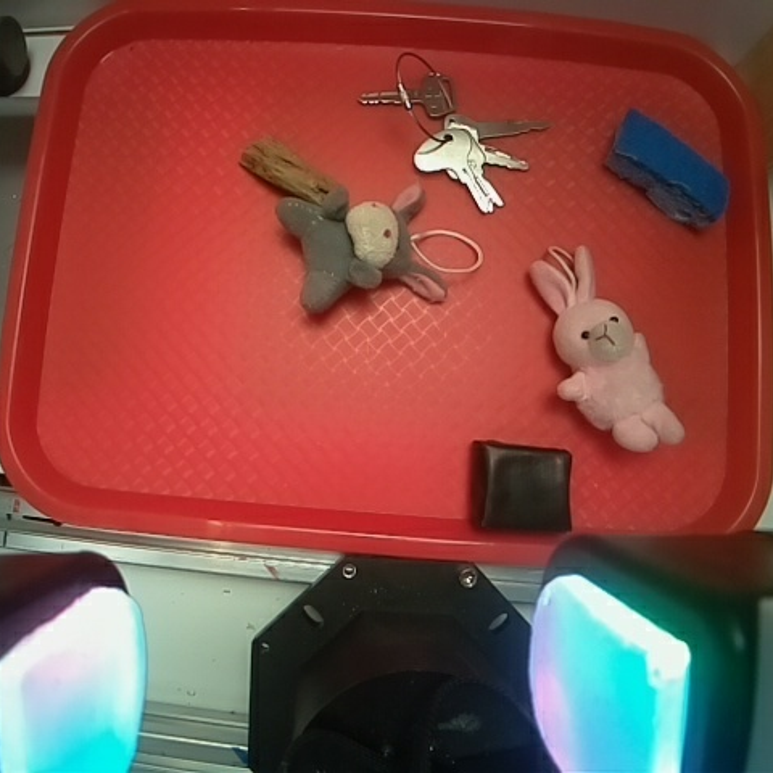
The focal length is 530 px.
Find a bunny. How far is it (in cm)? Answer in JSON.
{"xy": [606, 350], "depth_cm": 26.2}
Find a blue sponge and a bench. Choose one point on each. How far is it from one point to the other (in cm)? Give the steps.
Blue sponge: pixel (664, 166), depth ≈ 27.7 cm
Bench: pixel (205, 596), depth ≈ 29.3 cm
Gap across the image ≈ 34.6 cm
Depth gap = 29.3 - 27.7 = 1.6 cm
Total distance = sqrt(gap across the image^2 + depth gap^2) = sqrt(34.6^2 + 1.6^2) = 34.6 cm
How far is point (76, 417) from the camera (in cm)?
29.6
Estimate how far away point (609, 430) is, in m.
0.288
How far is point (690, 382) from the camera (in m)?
0.289
